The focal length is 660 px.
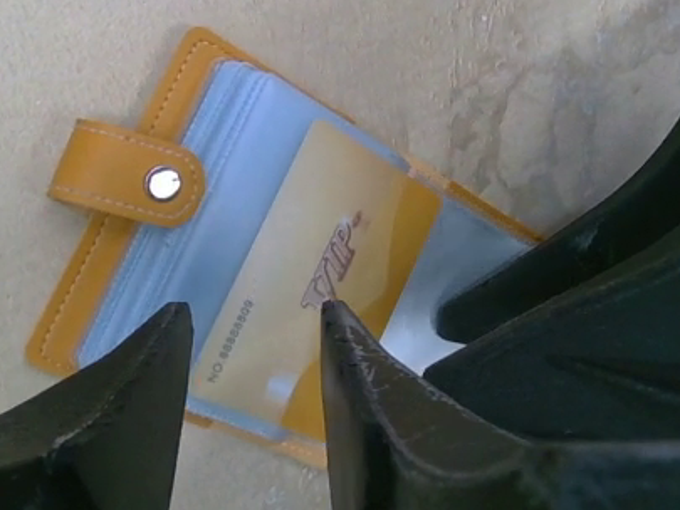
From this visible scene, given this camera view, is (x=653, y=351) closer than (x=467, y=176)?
Yes

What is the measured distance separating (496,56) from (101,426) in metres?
0.196

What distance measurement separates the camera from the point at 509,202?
24.1cm

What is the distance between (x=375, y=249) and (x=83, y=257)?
86 millimetres

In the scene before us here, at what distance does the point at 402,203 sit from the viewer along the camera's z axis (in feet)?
0.671

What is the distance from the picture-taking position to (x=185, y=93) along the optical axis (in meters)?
0.176

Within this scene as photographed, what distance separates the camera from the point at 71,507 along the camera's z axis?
0.214ft

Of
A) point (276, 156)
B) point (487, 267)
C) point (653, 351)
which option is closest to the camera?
point (653, 351)

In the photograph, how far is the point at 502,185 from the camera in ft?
0.782

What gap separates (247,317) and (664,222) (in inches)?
4.98

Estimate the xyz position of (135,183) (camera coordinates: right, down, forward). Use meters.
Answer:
(-0.052, -0.018, 0.161)

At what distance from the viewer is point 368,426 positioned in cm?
8.1

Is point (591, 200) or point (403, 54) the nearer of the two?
point (403, 54)

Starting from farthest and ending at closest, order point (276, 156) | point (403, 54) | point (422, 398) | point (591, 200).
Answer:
point (591, 200)
point (403, 54)
point (276, 156)
point (422, 398)

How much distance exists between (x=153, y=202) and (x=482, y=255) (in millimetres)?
120

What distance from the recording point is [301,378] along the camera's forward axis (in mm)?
196

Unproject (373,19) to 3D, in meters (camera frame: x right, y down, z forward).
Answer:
(0.011, -0.076, 0.207)

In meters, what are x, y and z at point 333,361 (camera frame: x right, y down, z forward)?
(-0.001, 0.019, 0.122)

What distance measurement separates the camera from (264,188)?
18.3cm

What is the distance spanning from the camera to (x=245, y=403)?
189 mm

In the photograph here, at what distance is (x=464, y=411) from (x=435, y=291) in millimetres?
139

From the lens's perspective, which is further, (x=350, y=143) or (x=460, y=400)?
(x=350, y=143)

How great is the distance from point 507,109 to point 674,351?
112mm
